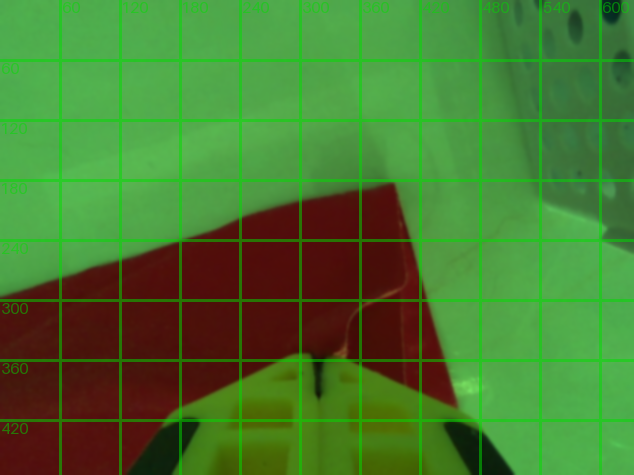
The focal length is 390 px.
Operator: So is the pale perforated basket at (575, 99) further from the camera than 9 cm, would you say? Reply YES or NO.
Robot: YES.
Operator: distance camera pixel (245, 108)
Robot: Approximately 17 cm.
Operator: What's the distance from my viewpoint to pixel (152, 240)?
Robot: Approximately 18 cm.
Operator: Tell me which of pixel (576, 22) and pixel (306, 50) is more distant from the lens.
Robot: Pixel (306, 50).
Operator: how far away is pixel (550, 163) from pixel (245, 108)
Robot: Approximately 12 cm.
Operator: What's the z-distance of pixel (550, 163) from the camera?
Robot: Approximately 14 cm.
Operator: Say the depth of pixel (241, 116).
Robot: Approximately 17 cm.
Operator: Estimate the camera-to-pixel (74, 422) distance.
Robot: Approximately 19 cm.
